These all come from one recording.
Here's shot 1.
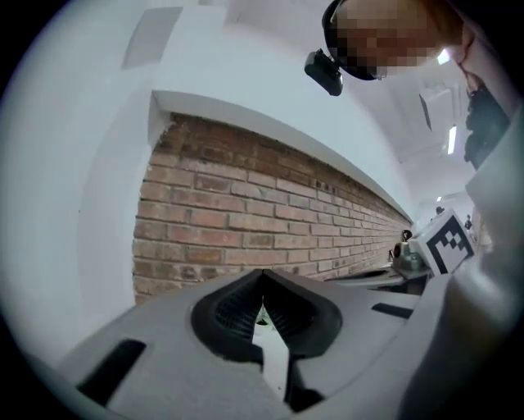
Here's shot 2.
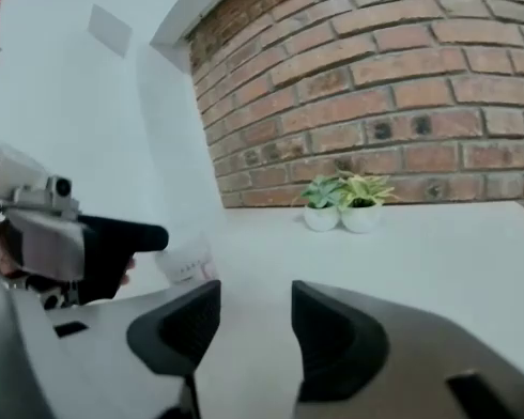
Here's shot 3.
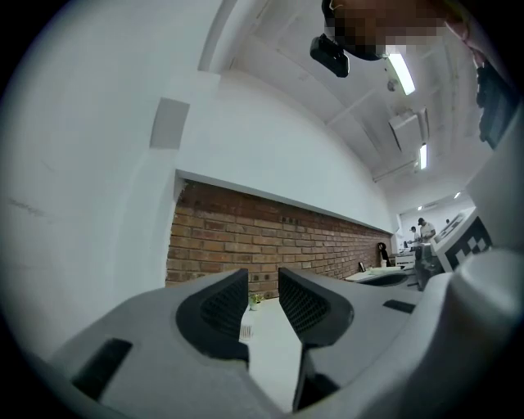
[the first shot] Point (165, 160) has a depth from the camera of 338 millimeters.
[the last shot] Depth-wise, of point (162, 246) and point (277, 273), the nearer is point (162, 246).
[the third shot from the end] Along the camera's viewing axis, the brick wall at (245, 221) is 421 millimeters out.
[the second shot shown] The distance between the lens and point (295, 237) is 272 millimeters.
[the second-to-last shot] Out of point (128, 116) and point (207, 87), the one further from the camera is point (207, 87).
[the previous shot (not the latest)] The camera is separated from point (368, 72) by 213 millimeters.
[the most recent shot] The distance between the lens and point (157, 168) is 429 millimeters.
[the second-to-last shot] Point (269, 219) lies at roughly 377 millimeters from the camera.
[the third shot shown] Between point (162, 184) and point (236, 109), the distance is 828 millimeters.
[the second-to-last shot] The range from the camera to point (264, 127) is 381 millimeters.
